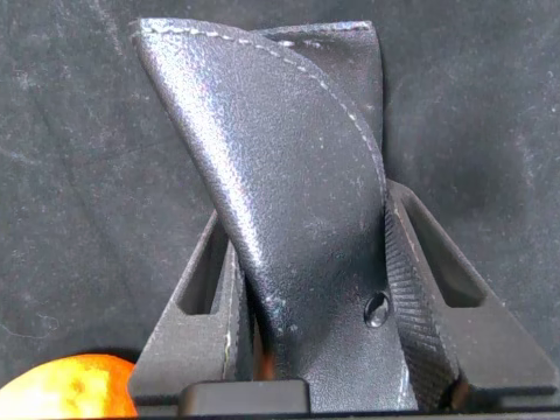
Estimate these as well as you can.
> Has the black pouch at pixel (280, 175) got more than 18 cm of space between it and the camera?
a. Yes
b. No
b
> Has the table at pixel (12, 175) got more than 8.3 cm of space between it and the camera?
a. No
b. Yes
b
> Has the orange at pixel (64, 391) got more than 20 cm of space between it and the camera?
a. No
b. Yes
a
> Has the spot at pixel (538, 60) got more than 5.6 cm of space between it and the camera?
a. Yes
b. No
a
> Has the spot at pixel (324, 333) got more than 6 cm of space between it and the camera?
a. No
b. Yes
b
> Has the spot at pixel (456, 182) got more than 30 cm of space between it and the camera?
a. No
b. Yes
a
